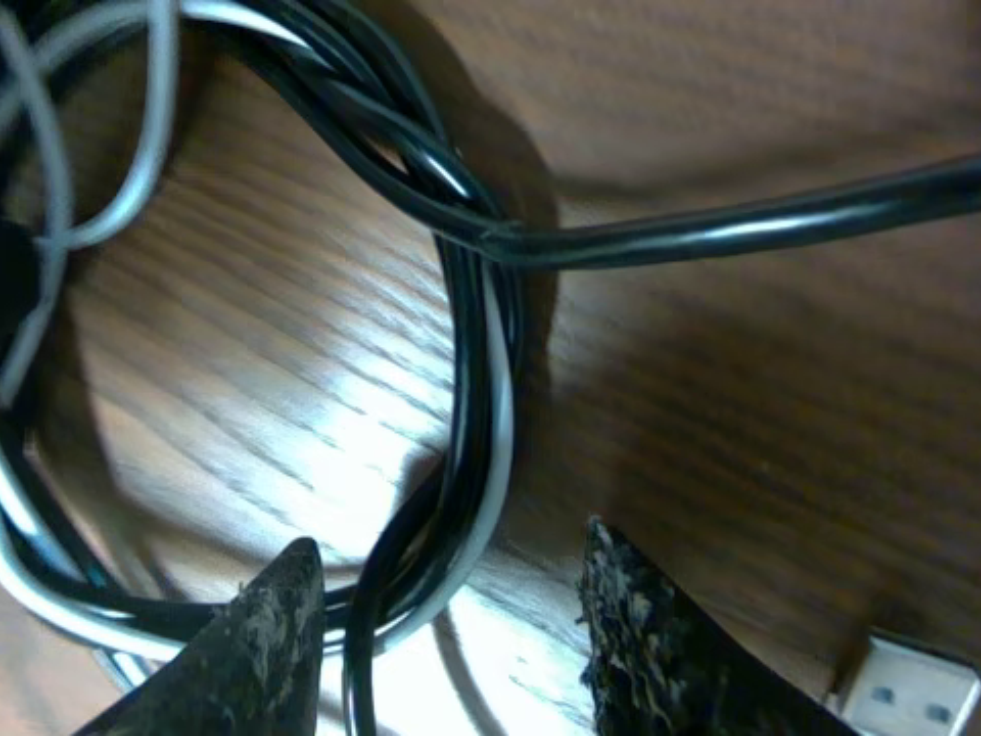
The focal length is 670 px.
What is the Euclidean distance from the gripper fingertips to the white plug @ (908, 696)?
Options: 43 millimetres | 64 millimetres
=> 64 millimetres
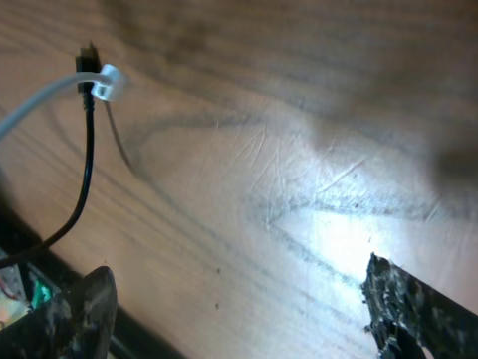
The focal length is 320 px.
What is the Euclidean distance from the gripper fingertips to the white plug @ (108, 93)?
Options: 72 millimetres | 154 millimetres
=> 154 millimetres
